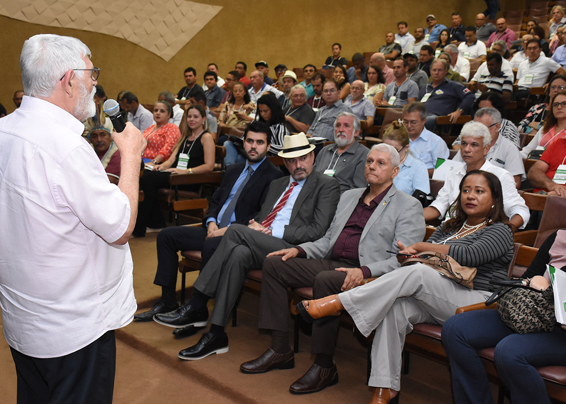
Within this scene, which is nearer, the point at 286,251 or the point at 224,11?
the point at 286,251

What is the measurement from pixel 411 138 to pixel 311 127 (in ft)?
5.09

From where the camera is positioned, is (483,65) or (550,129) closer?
(550,129)

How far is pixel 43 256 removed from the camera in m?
1.22

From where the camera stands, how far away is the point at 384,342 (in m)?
2.14

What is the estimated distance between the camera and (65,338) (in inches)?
49.3

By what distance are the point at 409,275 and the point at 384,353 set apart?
330mm

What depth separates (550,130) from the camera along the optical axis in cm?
419

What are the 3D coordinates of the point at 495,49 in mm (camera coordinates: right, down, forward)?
(2980, -2139, 7453)

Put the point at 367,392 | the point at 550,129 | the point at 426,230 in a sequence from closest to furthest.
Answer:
the point at 367,392 → the point at 426,230 → the point at 550,129

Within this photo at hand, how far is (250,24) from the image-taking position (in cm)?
1070

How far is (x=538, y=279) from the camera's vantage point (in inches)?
78.9

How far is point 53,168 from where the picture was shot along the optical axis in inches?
46.1

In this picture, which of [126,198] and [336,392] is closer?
[126,198]

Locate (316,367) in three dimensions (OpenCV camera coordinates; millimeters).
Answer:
(149, 747, 2390)

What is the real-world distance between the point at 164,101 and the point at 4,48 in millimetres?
3867

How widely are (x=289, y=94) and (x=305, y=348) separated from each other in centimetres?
391

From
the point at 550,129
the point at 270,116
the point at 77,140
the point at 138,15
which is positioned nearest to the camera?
the point at 77,140

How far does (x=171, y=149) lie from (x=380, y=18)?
29.5 ft

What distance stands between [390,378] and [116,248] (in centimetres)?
128

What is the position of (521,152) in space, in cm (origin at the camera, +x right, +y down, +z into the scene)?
(194, -40, 432)

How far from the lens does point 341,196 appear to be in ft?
9.61

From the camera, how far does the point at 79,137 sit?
124 centimetres
